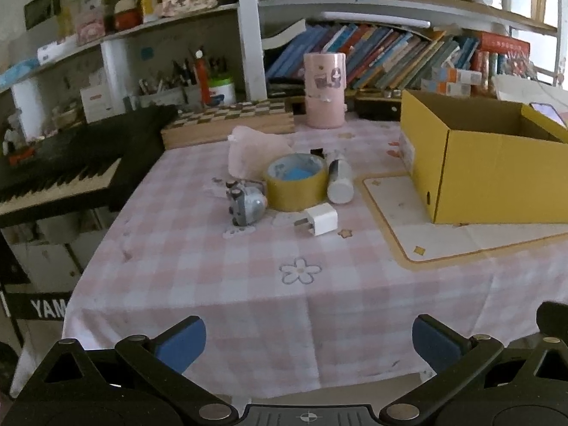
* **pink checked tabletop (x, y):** [292, 288]
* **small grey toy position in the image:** [245, 204]
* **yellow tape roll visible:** True.
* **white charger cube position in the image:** [321, 220]
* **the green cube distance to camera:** Not in this picture.
